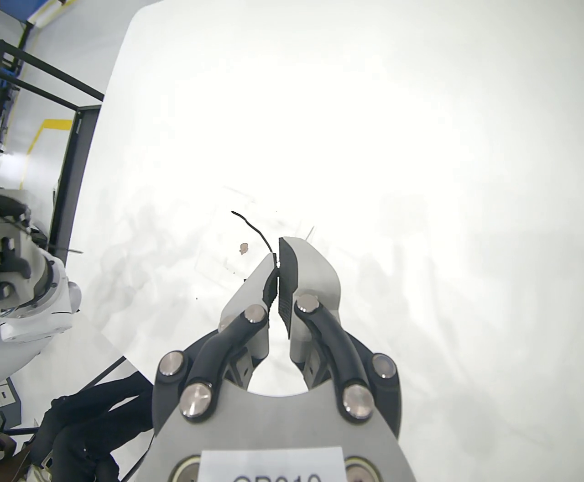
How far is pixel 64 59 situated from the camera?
5.973ft

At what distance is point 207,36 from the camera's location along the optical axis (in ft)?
1.009

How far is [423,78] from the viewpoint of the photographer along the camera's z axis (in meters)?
0.189

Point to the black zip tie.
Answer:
[256,229]

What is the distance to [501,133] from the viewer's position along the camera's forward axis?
16.4cm

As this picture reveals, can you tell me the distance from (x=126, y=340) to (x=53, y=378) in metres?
2.001

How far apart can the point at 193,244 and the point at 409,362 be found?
26.9cm

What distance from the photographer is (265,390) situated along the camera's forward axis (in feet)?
0.775

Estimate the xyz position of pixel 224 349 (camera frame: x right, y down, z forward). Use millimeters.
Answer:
(-20, 35, 71)

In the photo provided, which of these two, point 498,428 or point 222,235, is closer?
point 498,428

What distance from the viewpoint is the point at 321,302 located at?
0.086m

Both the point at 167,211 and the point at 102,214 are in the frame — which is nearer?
the point at 167,211

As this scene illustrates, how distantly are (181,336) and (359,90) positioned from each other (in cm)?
35.7

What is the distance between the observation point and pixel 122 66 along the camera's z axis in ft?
1.253

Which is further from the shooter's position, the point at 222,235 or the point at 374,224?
the point at 222,235

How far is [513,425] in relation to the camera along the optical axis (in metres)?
0.149

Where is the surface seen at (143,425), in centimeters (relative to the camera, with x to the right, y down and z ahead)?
(-53.2, 68.6, 77.1)

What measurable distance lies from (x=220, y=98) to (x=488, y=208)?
0.323 meters
